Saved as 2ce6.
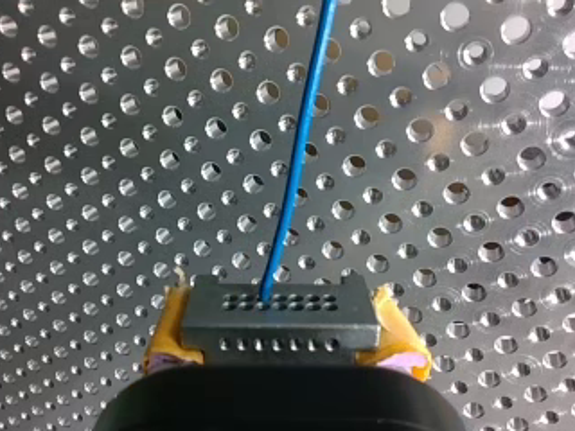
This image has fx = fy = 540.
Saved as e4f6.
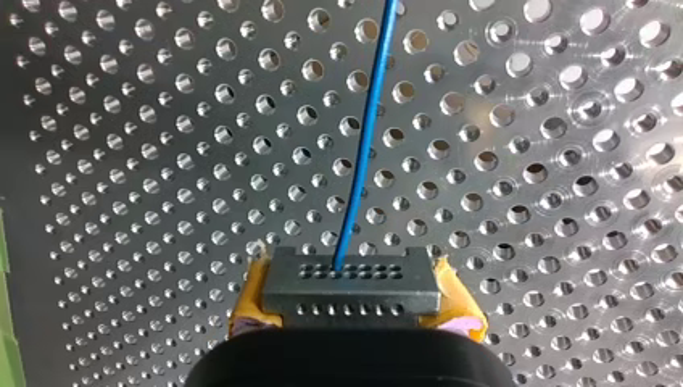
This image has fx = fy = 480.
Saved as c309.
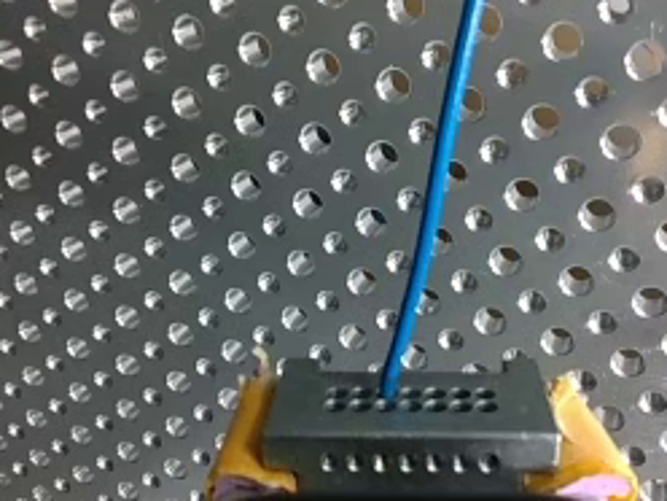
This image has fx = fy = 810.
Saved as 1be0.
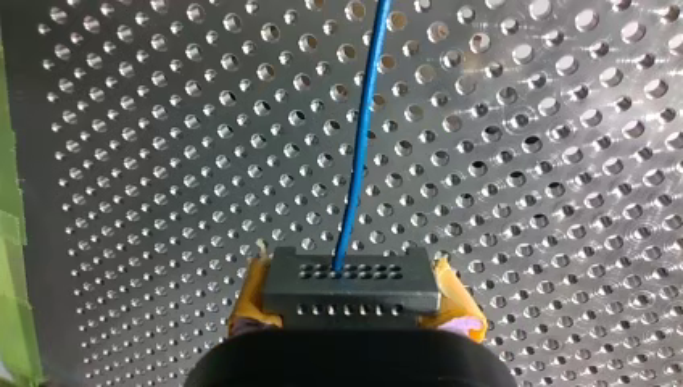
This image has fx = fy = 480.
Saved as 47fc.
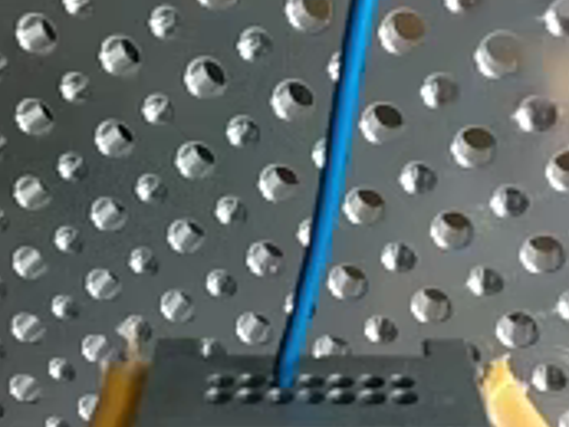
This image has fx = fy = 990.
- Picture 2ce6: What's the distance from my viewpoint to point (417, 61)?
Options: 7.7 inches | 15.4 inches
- 7.7 inches
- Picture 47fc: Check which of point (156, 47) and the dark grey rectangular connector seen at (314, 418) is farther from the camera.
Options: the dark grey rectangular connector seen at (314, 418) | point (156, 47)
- point (156, 47)
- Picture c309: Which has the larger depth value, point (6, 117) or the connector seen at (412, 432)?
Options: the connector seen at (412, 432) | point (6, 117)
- point (6, 117)
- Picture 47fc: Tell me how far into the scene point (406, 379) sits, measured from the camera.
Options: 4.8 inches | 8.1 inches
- 4.8 inches
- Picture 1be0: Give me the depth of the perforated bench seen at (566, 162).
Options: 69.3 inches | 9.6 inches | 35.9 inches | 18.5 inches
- 9.6 inches
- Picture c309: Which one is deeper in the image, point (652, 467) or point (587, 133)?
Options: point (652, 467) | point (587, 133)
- point (652, 467)
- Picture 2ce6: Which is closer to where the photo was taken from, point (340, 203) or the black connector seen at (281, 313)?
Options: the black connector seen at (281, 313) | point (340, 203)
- the black connector seen at (281, 313)
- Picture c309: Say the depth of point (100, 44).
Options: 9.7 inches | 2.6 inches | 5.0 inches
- 9.7 inches
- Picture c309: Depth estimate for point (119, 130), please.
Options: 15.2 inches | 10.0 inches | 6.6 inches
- 10.0 inches
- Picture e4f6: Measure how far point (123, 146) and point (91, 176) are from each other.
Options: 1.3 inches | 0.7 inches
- 1.3 inches
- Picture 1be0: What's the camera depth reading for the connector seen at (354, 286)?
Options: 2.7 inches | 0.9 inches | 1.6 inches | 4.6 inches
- 4.6 inches
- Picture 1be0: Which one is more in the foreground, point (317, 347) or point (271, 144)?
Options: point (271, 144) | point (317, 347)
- point (317, 347)
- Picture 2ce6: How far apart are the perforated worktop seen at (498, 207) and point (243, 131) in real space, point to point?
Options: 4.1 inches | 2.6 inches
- 4.1 inches
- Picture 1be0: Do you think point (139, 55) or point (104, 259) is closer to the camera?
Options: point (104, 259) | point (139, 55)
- point (139, 55)
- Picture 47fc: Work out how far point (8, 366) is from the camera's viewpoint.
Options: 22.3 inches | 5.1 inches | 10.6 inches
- 10.6 inches
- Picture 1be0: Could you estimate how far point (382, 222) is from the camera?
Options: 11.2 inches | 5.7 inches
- 11.2 inches
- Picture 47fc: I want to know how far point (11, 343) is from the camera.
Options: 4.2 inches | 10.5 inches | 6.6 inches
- 10.5 inches
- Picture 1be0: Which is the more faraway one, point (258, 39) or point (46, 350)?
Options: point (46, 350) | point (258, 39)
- point (46, 350)
